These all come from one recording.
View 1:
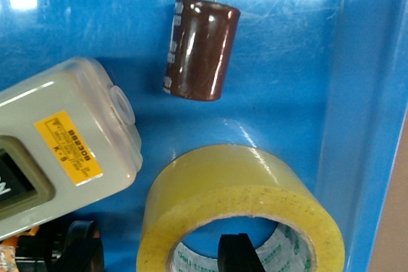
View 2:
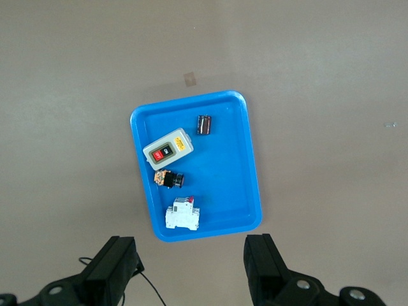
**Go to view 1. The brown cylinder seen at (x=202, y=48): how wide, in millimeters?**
28

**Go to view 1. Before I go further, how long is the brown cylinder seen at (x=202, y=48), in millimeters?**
43

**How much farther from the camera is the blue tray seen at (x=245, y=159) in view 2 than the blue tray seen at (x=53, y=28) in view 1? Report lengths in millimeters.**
434

